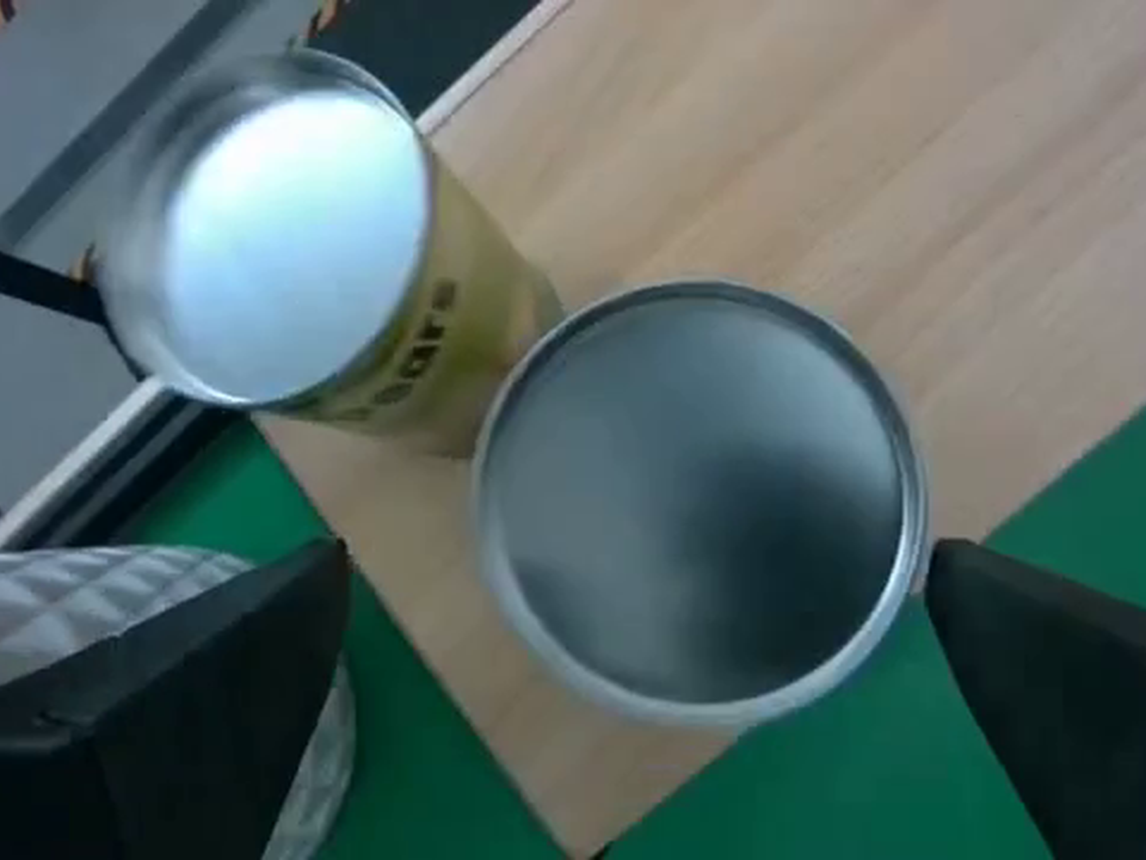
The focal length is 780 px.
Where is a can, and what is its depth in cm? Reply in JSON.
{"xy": [323, 290], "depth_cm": 13.4}
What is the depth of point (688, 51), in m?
0.227
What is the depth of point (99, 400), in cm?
124.4
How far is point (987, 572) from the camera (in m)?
0.094
